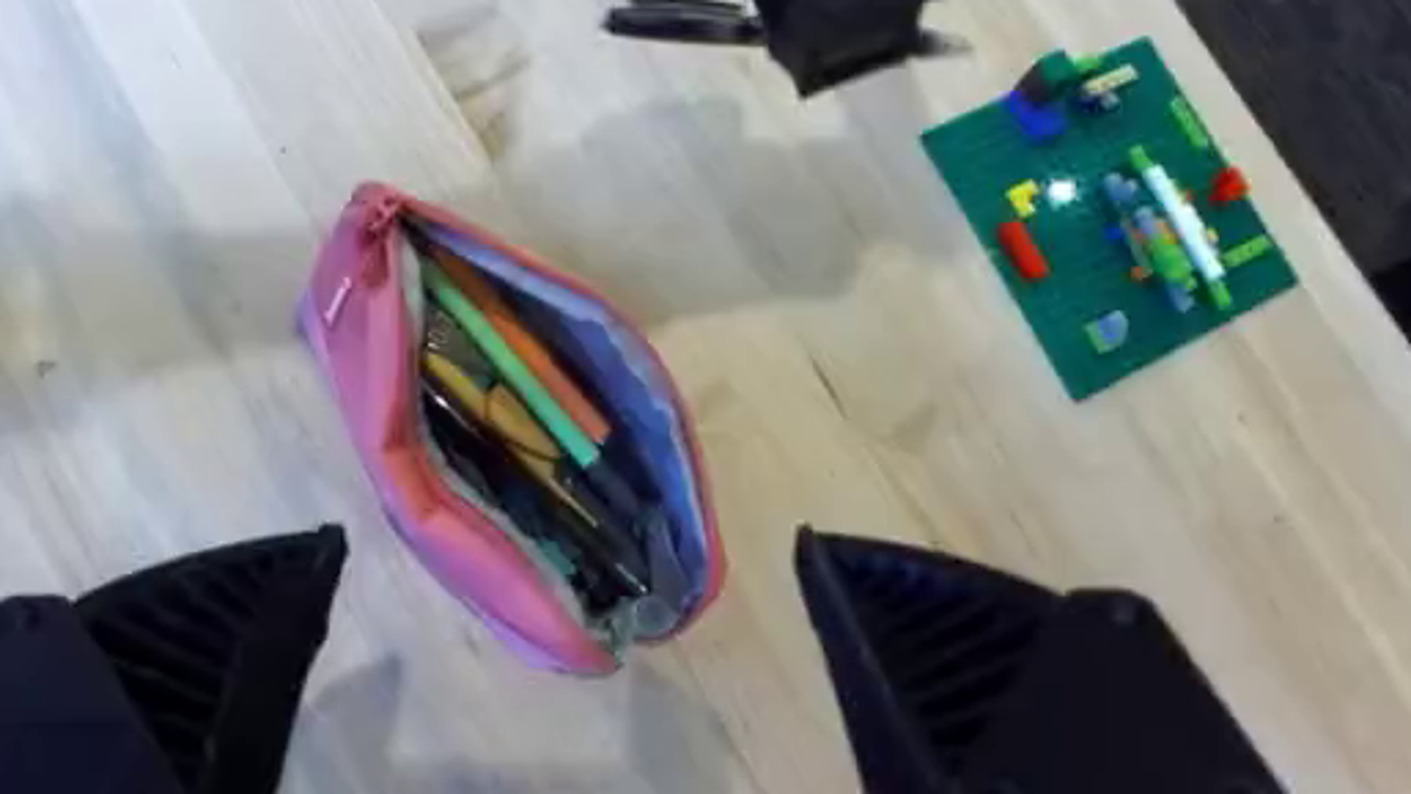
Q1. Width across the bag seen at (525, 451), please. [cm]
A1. 11.7

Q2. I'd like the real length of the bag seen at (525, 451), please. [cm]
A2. 21.4

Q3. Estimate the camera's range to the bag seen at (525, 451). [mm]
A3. 422

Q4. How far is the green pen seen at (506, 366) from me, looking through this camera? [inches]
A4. 16.3

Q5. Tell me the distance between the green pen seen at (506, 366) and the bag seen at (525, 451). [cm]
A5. 3.7

